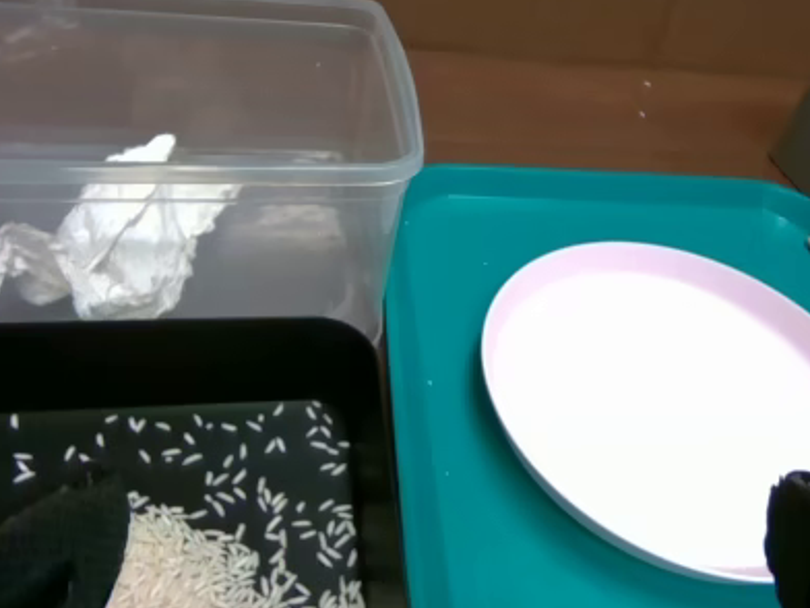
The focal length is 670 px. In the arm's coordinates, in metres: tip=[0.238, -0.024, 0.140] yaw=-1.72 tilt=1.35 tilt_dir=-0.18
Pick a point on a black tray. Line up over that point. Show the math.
Black tray: pixel (73, 373)
Going straight down, the gripper lands: below the picture
Error right in the picture ≈ -0.127 m
Error up in the picture ≈ 0.119 m
Picture right, in the arm's axes = (cos(yaw), sin(yaw)) = (cos(-1.72), sin(-1.72)) = (-0.149, -0.989)
Picture up, in the arm's axes = (-sin(yaw), cos(yaw)) = (0.989, -0.149)
Move = error right × picture right + error up × picture up = -0.127 × (-0.149, -0.989) + 0.119 × (0.989, -0.149) = (0.137, 0.108) m
Target = tip + move = (0.238, -0.024) + (0.137, 0.108) = (0.375, 0.084) m
Length of the move = √(0.137² + 0.108²) = 0.174 m
Already lined up (within 0.02 m)? 0.174 ≥ 0.02, so no
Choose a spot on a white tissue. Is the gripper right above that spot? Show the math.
White tissue: pixel (114, 257)
Going straight down, the gripper lands: below the picture
Error right in the picture ≈ -0.117 m
Error up in the picture ≈ 0.148 m
Picture right, in the arm's axes = (cos(yaw), sin(yaw)) = (cos(-1.72), sin(-1.72)) = (-0.149, -0.989)
Picture up, in the arm's axes = (-sin(yaw), cos(yaw)) = (0.989, -0.149)
Move = error right × picture right + error up × picture up = -0.117 × (-0.149, -0.989) + 0.148 × (0.989, -0.149) = (0.164, 0.094) m
Target = tip + move = (0.238, -0.024) + (0.164, 0.094) = (0.402, 0.070) m
Length of the move = √(0.164² + 0.094²) = 0.189 m
Lined up (within 0.02 m)? 0.189 ≥ 0.02, so no
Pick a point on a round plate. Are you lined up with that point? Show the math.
Round plate: pixel (676, 385)
Going straight down, the gripper lands: below the picture
Error right in the picture ≈ 0.131 m
Error up in the picture ≈ 0.161 m
Picture right, in the arm's axes = (cos(yaw), sin(yaw)) = (cos(-1.72), sin(-1.72)) = (-0.149, -0.989)
Picture up, in the arm's axes = (-sin(yaw), cos(yaw)) = (0.989, -0.149)
Move = error right × picture right + error up × picture up = 0.131 × (-0.149, -0.989) + 0.161 × (0.989, -0.149) = (0.140, -0.154) m
Target = tip + move = (0.238, -0.024) + (0.140, -0.154) = (0.378, -0.178) m
Length of the move = √(0.140² + (-0.154)²) = 0.208 m
Lined up (within 0.02 m)? 0.208 ≥ 0.02, so no
